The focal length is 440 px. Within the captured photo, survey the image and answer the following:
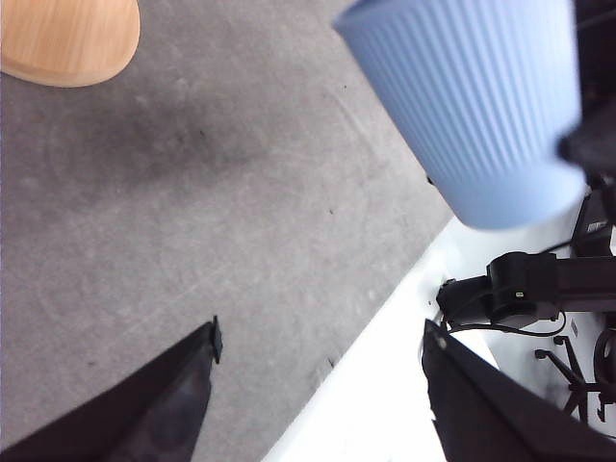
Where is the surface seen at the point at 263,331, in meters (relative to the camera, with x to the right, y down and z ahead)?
(-0.050, 0.089, 0.382)

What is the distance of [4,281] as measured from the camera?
26.3cm

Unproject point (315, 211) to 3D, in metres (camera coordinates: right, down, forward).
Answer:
(-0.006, -0.021, 0.470)

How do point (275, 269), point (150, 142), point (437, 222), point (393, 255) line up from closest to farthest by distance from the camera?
point (150, 142) < point (275, 269) < point (393, 255) < point (437, 222)

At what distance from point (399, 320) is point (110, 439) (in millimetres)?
478

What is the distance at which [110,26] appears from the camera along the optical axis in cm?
34.3

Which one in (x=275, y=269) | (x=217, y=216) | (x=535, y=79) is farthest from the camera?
(x=275, y=269)

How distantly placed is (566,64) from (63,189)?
0.30 m

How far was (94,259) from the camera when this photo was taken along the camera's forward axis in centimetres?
30.2

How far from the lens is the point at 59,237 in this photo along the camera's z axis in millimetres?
290

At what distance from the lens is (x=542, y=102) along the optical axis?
15.1 cm

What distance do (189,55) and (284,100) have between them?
11.3 centimetres

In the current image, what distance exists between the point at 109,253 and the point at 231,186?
0.13m

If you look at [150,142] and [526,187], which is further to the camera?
[150,142]

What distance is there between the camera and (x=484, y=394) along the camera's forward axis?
8.8cm

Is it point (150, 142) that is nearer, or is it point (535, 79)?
point (535, 79)

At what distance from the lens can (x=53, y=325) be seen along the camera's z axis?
0.902ft

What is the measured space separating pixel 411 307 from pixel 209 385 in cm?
46.1

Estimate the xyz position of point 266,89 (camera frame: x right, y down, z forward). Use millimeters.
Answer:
(-58, -150, 465)

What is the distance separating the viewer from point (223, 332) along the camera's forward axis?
0.36m

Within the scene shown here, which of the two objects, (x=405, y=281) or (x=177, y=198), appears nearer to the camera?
(x=177, y=198)

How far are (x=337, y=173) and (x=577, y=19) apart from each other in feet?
1.13

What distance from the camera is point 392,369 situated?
491 mm
